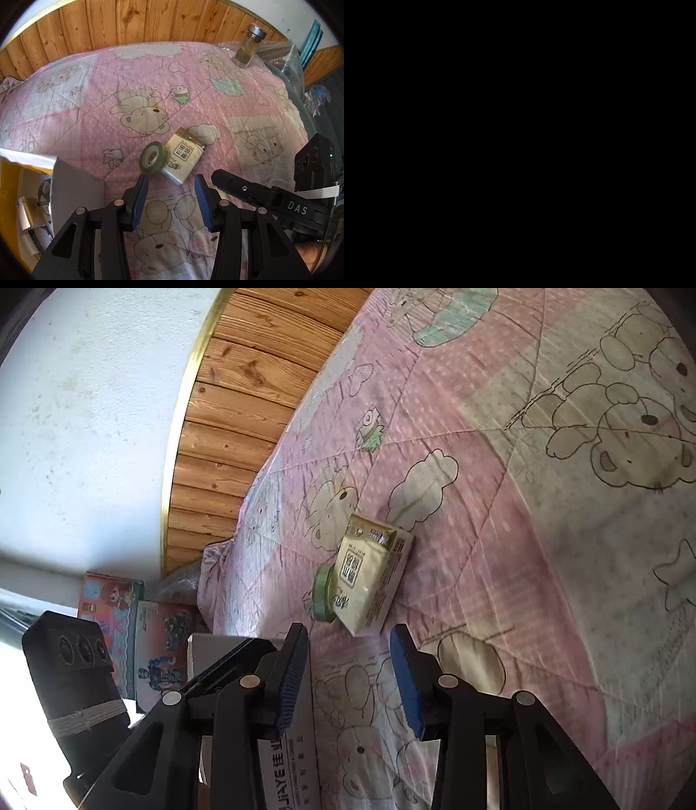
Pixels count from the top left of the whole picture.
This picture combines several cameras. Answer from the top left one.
Find the depth of the tape roll seen at (153,156). Give it in inches. No need to be exact. Answer in a sentence. Answer: Relative to the camera, the tape roll seen at (153,156) sits at a depth of 7 inches.
camera distance: the jar seen at (247,47) less than the cream tissue pack seen at (182,159)? (Y/N) Answer: N
is the box seen at (77,189) nearer to camera compared to the quilt seen at (90,129)
(Y/N) Answer: Y
Is the point at (226,65) less than 9 inches out from the lens? (Y/N) Answer: N
What's the distance to the point at (252,222) from the camera position? Give it in inches. No need to be exact. Answer in a sentence. Answer: From where the picture was taken, the point at (252,222) is about 2 inches away.
How much distance lies between the jar seen at (247,47) and the quilt seen at (90,129), point to point? Give it in inches. No need to be exact. Reply in plain English. Answer: Straight-line distance, the jar seen at (247,47) to the quilt seen at (90,129): 21 inches.
